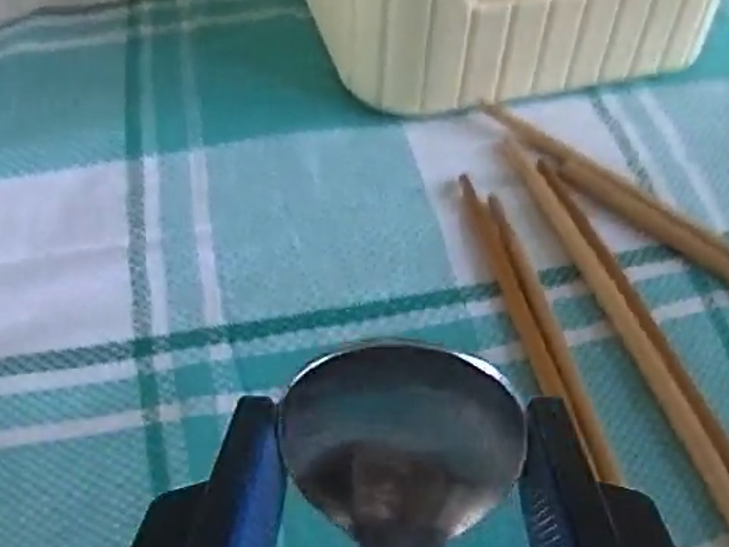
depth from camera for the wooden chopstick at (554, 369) Looks like 23.9 centimetres.
